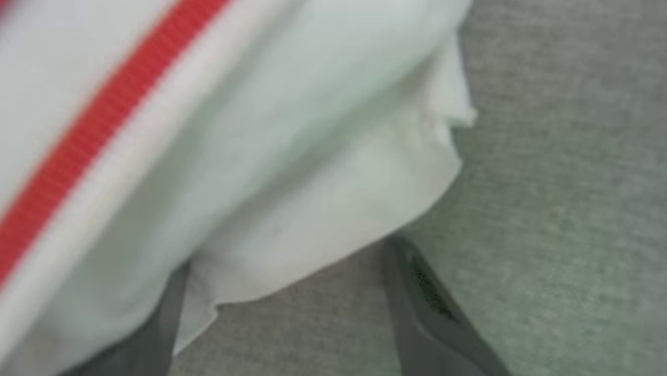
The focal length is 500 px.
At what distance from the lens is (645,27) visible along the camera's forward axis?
0.09m

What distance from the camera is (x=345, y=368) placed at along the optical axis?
94 mm

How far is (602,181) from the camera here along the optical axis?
0.09 metres

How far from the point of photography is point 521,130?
93 mm

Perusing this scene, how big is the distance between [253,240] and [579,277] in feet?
0.20

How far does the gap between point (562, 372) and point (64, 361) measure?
89 mm

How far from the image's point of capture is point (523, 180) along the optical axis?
0.09m

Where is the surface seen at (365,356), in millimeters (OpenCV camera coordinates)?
(6, 33, 94)

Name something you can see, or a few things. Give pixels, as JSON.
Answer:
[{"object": "white sleeve", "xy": [291, 69]}]

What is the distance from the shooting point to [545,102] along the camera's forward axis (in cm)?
9.2

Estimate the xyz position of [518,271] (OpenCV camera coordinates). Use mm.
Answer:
(34, 16, 95)

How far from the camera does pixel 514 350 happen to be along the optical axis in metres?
0.10

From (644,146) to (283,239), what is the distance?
0.07 meters

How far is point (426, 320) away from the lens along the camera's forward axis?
0.08 m
